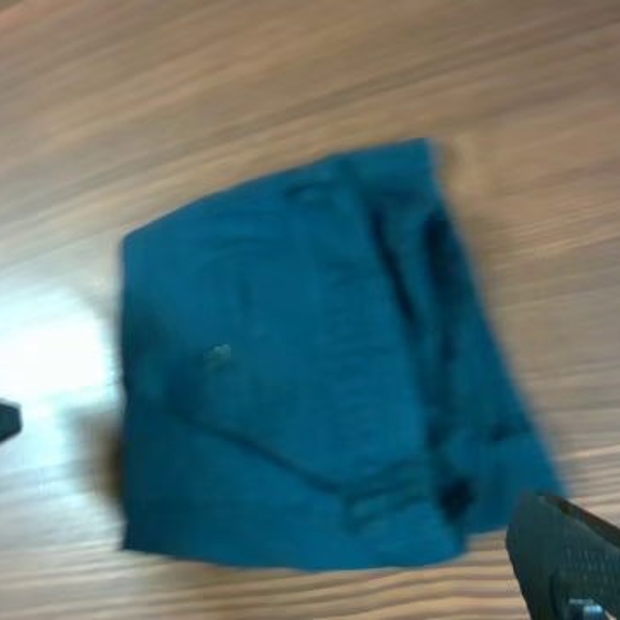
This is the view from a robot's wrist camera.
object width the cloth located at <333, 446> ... 25.0 centimetres
